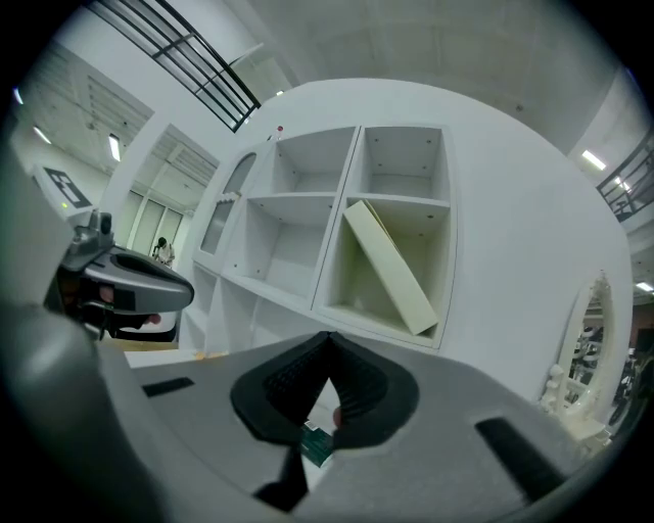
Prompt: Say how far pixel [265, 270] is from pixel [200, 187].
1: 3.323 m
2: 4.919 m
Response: 1

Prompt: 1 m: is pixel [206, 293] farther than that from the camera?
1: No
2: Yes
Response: 1

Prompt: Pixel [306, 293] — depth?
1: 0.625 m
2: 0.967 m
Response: 1

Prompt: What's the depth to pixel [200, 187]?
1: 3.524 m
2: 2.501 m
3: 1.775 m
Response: 2

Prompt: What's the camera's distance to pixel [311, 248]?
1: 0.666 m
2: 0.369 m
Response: 1

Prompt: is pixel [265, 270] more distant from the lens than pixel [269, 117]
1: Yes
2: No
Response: 2

